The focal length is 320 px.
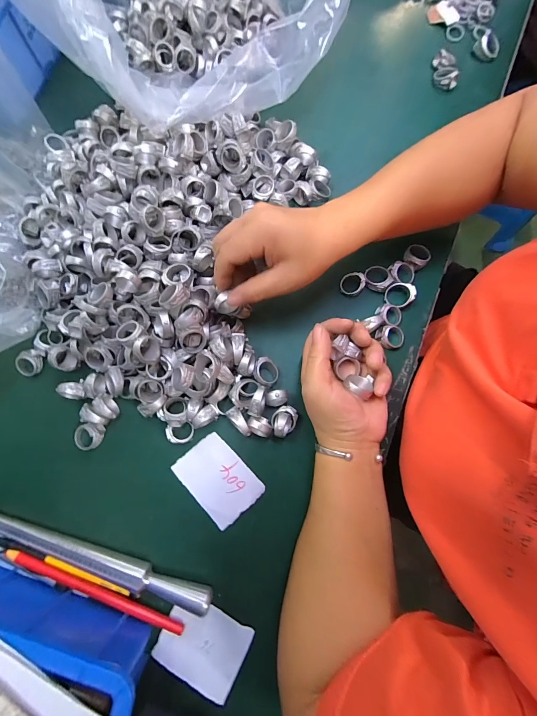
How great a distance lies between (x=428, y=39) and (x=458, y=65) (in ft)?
0.190

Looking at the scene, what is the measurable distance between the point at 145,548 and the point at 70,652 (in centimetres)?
8.6

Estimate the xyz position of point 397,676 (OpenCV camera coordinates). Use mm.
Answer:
(72, 180, 180)

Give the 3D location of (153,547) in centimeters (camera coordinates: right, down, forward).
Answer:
(-10.6, 17.4, 28.4)

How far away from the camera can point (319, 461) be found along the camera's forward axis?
27.6 centimetres

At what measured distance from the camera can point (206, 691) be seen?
25.9 centimetres

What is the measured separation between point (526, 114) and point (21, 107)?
0.493 meters

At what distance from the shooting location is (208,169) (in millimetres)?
346

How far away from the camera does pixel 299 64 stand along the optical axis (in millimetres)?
372

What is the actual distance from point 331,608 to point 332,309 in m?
0.265

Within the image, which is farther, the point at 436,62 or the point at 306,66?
the point at 436,62

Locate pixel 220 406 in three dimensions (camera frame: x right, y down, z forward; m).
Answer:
(-0.049, 0.048, 0.313)

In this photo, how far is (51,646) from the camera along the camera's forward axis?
202 millimetres

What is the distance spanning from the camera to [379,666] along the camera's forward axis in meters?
0.188

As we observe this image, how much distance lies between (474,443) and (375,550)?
11.4cm

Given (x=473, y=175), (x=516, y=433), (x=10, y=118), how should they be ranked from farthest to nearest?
(x=10, y=118)
(x=473, y=175)
(x=516, y=433)

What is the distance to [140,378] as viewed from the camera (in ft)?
0.990

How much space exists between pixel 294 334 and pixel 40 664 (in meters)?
0.317

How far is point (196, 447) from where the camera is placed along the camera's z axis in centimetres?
31.1

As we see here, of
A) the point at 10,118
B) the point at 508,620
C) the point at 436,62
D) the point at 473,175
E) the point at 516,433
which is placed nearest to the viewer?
the point at 508,620

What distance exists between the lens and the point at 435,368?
0.976 ft

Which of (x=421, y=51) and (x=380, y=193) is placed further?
(x=421, y=51)

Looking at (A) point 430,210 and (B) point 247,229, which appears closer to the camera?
(B) point 247,229
